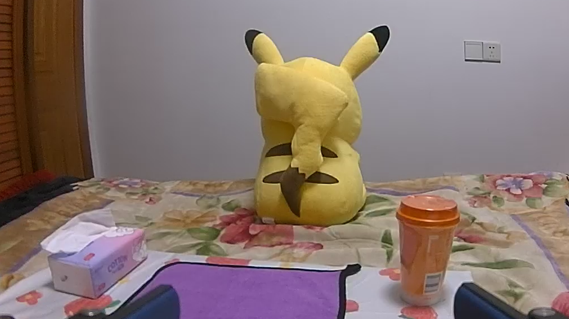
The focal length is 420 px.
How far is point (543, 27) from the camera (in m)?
1.61
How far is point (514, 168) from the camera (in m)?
1.80
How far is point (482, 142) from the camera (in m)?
1.79
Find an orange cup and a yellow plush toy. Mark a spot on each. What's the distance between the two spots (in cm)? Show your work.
Orange cup: at (428, 220), depth ≈ 49.1 cm
Yellow plush toy: at (309, 104), depth ≈ 80.3 cm
Difference across the image ≈ 25.4 cm
Depth difference = 80.3 - 49.1 = 31.2 cm
Distance = √(difference across the image² + depth difference²) = √(25.4² + 31.2²) = 40.2 cm
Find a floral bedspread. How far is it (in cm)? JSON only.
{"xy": [521, 243], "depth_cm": 73.4}
